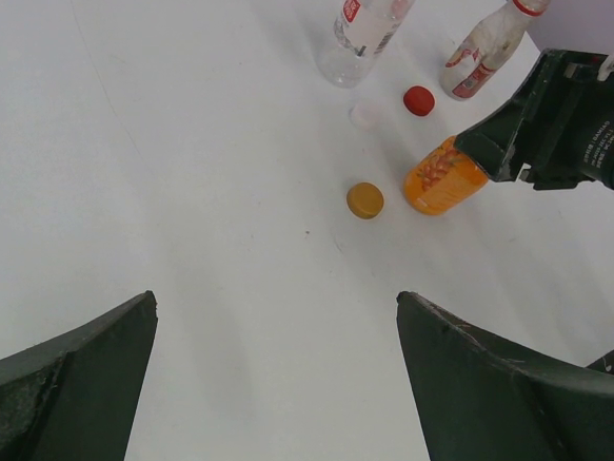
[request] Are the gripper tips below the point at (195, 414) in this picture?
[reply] no
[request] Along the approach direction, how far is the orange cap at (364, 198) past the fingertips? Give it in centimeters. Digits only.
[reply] 24.7
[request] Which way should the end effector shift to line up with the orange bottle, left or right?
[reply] right
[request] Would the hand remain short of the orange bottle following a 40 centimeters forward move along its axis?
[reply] no
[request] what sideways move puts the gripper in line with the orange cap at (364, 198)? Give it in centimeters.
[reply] right 9.4
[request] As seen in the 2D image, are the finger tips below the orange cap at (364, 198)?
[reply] yes
